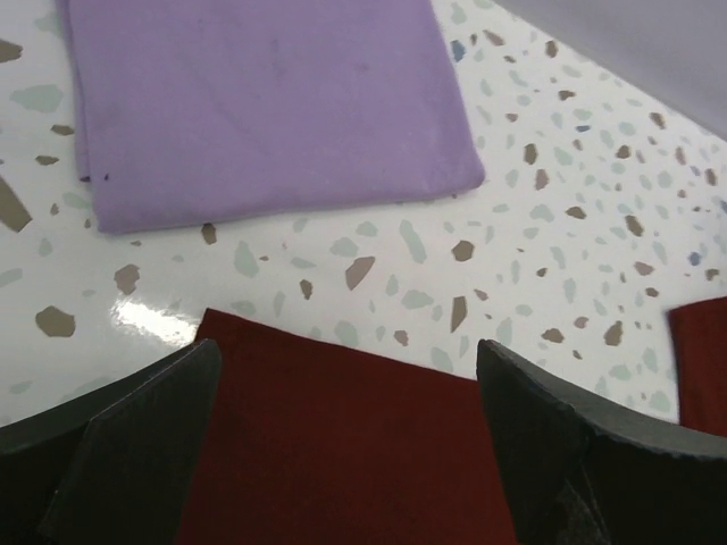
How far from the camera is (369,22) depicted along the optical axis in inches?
12.03

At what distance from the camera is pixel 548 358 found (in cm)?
31.4

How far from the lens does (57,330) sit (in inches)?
8.74

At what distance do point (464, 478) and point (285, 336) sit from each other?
0.139 metres

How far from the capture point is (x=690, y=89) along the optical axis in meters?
0.440

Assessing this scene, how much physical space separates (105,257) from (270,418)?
0.125 m

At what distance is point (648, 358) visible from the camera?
1.130ft

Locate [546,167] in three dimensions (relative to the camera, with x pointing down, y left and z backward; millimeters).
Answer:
(-89, -143, -359)

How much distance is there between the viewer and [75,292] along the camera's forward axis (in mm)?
229

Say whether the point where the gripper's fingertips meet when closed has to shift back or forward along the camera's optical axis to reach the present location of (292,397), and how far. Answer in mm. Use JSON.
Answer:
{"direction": "forward", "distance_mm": 100}

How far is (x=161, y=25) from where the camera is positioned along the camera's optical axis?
26.1 cm

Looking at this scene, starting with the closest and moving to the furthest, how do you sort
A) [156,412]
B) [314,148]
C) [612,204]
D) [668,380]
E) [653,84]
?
[156,412]
[314,148]
[668,380]
[612,204]
[653,84]

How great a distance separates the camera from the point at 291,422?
9.66 inches

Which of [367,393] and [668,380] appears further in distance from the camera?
[668,380]

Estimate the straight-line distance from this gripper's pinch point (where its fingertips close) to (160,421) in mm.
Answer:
62

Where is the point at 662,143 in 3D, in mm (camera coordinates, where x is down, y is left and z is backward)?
(-126, -277, -416)

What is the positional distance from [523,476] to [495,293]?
0.712 ft

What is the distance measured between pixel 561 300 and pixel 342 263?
0.559ft

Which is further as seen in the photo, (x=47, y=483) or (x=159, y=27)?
(x=159, y=27)

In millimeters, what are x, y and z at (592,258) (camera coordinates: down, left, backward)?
(-14, -176, -351)

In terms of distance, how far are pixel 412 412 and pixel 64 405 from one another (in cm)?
20.8

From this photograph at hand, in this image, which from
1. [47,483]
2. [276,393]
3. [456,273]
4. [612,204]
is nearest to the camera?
[47,483]

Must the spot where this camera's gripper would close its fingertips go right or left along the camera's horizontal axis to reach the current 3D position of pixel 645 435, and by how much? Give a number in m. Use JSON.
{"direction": "right", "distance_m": 0.052}

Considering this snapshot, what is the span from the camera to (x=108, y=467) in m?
0.083

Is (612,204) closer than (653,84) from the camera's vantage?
Yes

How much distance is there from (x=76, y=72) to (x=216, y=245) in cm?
11.9

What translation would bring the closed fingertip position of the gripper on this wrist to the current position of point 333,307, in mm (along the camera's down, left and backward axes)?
(-5, 15, -124)
